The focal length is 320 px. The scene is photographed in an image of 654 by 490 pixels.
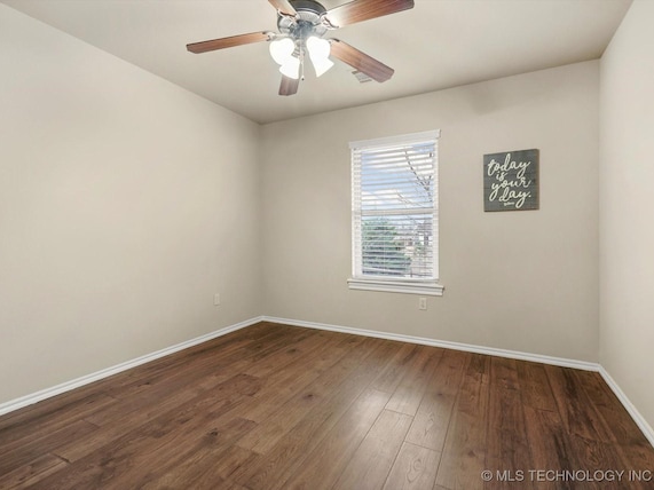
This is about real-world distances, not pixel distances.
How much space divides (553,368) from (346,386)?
1852 mm

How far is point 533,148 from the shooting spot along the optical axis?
9.58 feet

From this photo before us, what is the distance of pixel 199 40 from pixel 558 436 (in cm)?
359

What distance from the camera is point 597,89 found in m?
2.72

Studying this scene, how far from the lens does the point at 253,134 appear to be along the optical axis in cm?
423

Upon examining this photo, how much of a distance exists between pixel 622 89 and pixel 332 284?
3023 mm

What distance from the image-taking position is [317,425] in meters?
1.95

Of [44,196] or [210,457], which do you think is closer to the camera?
[210,457]

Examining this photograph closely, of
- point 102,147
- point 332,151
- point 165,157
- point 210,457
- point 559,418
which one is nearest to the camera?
point 210,457

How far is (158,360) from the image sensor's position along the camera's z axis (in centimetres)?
299

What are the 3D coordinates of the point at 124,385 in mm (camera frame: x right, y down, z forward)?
(-1590, 1099, 2483)

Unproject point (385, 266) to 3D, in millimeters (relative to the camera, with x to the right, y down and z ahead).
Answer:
(664, 241, 3660)

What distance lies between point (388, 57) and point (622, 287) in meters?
2.46

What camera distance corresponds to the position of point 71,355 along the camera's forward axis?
2.41 m

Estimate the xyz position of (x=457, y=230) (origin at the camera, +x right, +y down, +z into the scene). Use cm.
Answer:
(132, -15, 326)

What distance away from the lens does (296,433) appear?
73.7 inches

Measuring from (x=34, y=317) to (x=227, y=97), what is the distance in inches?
104

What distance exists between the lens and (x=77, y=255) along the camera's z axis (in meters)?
2.44

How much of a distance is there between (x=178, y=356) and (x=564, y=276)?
3.63 m

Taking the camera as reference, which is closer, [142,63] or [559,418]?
[559,418]

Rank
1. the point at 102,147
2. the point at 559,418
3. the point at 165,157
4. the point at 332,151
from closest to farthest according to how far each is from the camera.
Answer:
the point at 559,418 → the point at 102,147 → the point at 165,157 → the point at 332,151

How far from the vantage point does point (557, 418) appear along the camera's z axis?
6.64 ft
